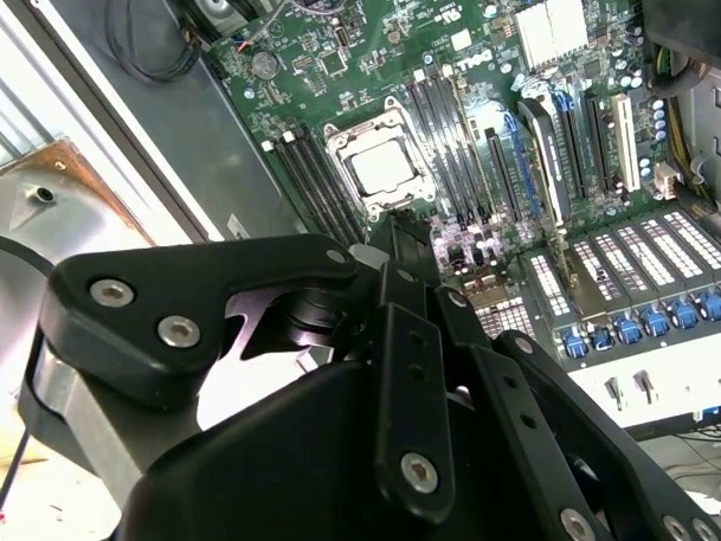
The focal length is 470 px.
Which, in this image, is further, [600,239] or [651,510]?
[600,239]

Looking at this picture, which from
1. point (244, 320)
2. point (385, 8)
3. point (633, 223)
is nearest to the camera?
point (244, 320)

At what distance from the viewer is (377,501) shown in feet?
0.20

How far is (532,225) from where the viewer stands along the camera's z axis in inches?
17.46

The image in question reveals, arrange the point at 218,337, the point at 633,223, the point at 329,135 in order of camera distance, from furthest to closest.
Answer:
the point at 633,223 > the point at 329,135 > the point at 218,337

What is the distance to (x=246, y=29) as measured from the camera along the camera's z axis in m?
0.35

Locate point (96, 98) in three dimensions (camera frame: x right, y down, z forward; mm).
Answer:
(-134, -87, 236)

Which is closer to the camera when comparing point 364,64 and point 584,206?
point 364,64

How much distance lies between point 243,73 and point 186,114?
7.9 centimetres

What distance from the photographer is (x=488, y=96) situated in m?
0.38

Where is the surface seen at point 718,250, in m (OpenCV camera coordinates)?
(0.284, -0.016, 0.364)

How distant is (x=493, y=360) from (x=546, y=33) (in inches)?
12.82

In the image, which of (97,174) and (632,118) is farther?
(97,174)

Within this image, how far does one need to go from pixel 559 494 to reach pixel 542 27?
35.4 cm

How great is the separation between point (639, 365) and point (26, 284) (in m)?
0.47

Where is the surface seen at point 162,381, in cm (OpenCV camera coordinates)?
(-2.9, 1.6, 6.8)

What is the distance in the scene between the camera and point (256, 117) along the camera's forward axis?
39.2cm

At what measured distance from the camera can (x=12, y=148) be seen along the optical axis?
1.431 ft

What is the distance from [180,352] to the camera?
2.77 inches

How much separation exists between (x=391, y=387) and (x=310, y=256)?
43 millimetres

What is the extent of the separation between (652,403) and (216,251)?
655mm

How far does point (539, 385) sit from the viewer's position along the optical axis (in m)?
0.11

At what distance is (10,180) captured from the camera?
42.8 cm
